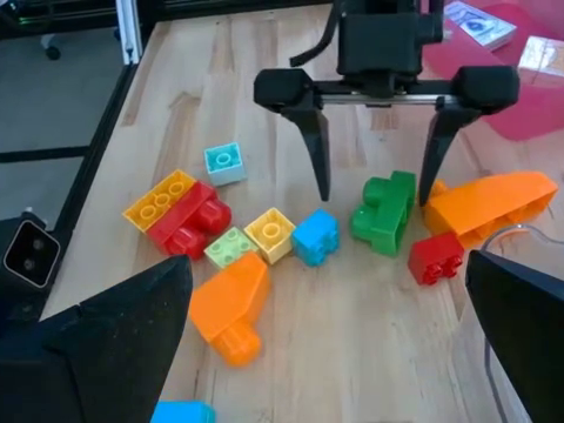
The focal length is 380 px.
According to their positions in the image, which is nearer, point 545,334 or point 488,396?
point 545,334

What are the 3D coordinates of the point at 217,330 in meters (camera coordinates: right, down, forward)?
(-0.041, 0.077, 0.252)

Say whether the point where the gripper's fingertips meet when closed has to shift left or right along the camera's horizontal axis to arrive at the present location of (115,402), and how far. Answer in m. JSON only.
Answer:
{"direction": "left", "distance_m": 0.047}

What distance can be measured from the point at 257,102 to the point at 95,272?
0.638ft

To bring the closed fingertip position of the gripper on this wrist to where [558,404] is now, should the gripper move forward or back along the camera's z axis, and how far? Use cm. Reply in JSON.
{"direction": "back", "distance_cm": 3.5}

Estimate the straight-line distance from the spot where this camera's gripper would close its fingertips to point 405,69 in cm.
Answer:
16.2

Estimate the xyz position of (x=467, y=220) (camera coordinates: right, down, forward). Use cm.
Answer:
(13.7, 0.6, 27.7)

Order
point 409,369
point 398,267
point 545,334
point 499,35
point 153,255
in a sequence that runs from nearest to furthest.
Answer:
point 545,334
point 409,369
point 398,267
point 153,255
point 499,35

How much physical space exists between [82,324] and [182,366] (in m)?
0.224

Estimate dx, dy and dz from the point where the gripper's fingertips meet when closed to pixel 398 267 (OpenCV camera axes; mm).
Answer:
(75, 25, 186)

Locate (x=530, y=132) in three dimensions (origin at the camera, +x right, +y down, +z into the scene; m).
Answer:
(0.235, -0.075, 0.347)

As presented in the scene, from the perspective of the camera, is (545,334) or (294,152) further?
(294,152)

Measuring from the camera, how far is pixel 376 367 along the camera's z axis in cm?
25.3

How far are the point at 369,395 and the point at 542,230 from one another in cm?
19.2

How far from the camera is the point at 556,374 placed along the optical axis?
73mm

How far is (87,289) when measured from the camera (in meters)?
0.319

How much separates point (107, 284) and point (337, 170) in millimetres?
222

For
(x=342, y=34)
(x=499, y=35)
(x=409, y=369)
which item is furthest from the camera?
(x=499, y=35)

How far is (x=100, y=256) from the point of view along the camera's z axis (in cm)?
33.7

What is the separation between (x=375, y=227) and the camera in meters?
0.285

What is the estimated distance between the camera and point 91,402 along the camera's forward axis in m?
0.066

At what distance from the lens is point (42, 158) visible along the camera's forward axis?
1.718 meters

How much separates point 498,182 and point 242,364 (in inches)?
9.30

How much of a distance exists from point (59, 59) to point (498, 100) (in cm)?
256.3

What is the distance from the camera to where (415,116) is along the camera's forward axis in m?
0.394

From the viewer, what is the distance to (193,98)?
1.505ft

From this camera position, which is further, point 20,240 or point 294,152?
point 294,152
